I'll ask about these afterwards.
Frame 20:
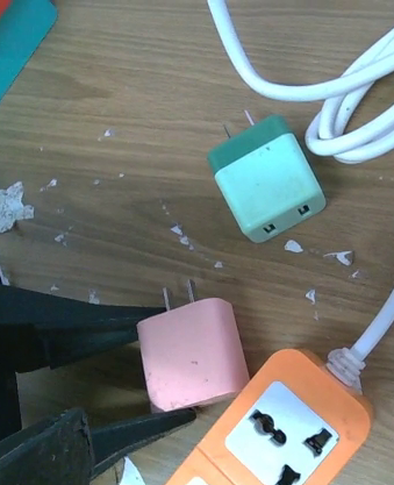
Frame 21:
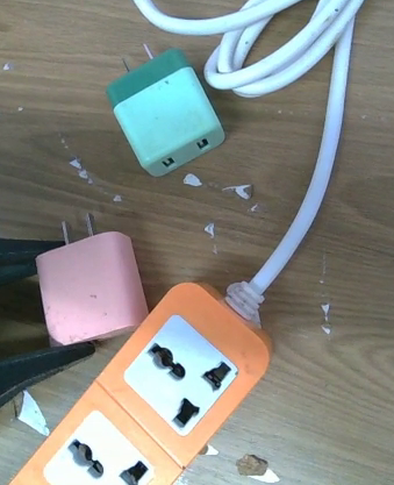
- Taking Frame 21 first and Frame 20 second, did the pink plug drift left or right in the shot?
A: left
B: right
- B
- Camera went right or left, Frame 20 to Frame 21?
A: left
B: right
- B
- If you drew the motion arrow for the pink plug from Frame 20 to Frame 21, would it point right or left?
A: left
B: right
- A
